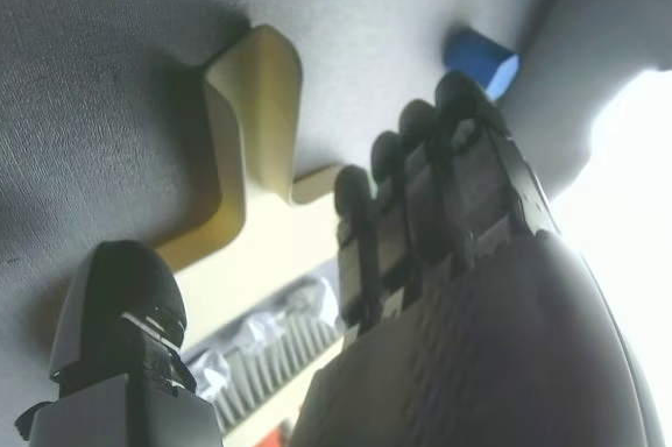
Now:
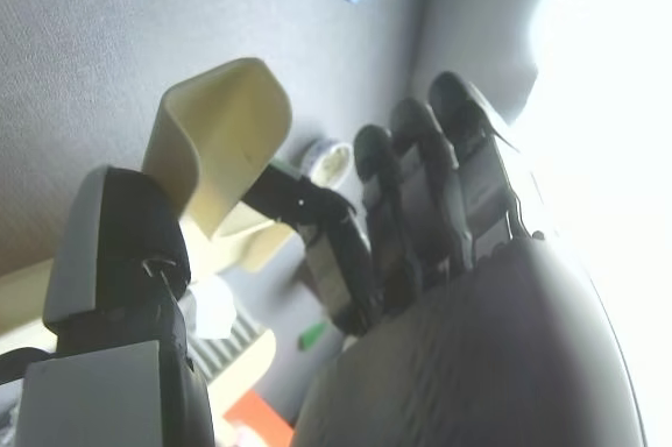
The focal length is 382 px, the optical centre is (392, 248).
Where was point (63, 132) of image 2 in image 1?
[304, 170]
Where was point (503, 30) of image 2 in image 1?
[567, 122]
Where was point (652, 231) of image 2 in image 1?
[669, 285]
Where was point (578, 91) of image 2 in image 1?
[621, 173]
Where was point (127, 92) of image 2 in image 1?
[341, 148]
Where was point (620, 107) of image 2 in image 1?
[652, 189]
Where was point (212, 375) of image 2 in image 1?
[303, 367]
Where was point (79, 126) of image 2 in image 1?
[313, 167]
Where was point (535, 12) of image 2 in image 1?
[595, 114]
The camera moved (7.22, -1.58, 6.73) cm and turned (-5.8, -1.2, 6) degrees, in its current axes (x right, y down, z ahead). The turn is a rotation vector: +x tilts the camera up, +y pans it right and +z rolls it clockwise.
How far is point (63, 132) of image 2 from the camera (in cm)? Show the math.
In image 1: (304, 170)
Lens distortion: small
With the camera's turn undone = (304, 170) rotated by (5.8, 1.2, -6) degrees = (300, 139)
Shift in x = 300 - 63 = 237 px
Pixels from centre = 300 - 392 = -92 px
Depth = (focal length * move right - pixels from centre * move ahead) / shift = (382 * 7.22 - (-92) * 6.73) / 237 = (2758.04 - (-619.16)) / 237 = 3377.2 / 237 = 14.2 cm
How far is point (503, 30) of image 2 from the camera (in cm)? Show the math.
In image 1: (567, 122)
Lens distortion: small
With the camera's turn undone = (567, 122) rotated by (5.8, 1.2, -6) degrees = (567, 57)
Shift in x = 567 - 503 = 64 px
Pixels from centre = 567 - 392 = 175 px
Depth = (focal length * move right - pixels from centre * move ahead) / shift = (382 * 7.22 - 175 * 6.73) / 64 = (2758.04 - 1177.75) / 64 = 1580.29 / 64 = 24.7 cm
